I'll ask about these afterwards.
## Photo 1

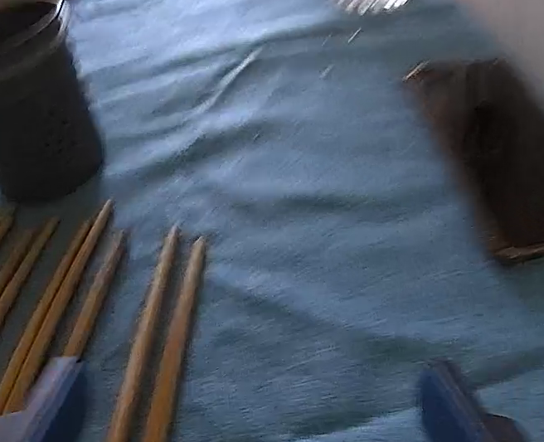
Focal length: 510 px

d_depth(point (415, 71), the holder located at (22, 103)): 8.5 centimetres
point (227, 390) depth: 18.9 centimetres
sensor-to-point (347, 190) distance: 25.8 centimetres
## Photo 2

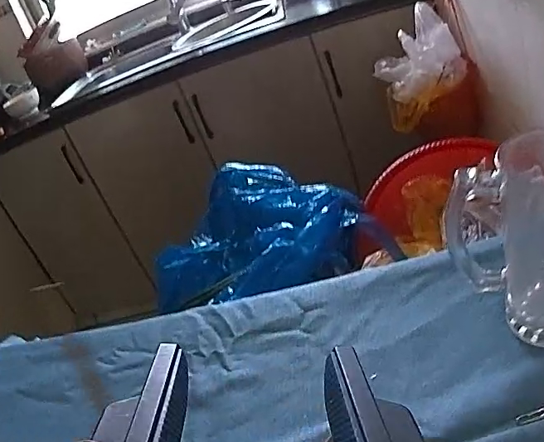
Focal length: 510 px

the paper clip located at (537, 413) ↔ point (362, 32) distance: 109.3 centimetres
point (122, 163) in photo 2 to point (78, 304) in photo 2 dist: 63.1 centimetres
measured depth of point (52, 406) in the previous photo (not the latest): 9.1 centimetres
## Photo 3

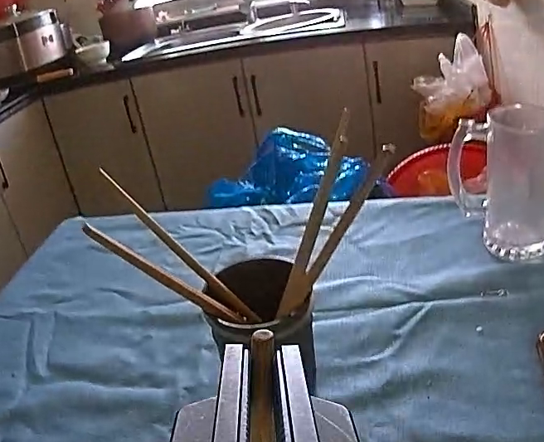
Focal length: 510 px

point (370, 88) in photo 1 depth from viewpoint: 31.9 centimetres
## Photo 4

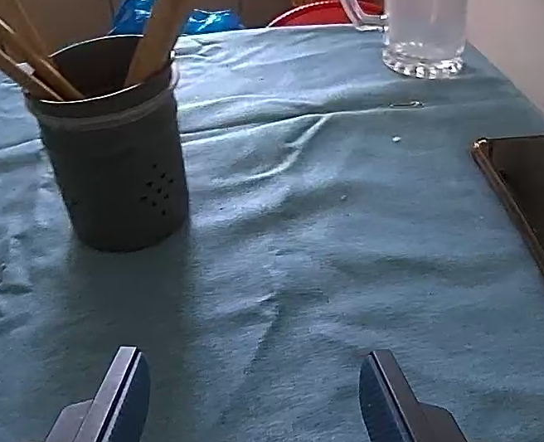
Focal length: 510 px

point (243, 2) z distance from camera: 135.9 centimetres
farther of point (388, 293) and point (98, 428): Point (388, 293)
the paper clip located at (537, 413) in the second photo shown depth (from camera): 30.7 centimetres
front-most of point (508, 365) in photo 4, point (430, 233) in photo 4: Point (508, 365) in photo 4
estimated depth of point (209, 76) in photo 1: 34.9 centimetres
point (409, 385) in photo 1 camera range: 18.2 centimetres
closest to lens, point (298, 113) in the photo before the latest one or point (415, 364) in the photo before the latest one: Point (415, 364) in the photo before the latest one
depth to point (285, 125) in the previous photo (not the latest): 155.5 centimetres
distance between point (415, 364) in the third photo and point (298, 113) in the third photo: 120.8 centimetres
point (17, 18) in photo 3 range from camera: 149.9 centimetres
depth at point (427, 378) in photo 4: 21.4 centimetres
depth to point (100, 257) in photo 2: 161.4 centimetres
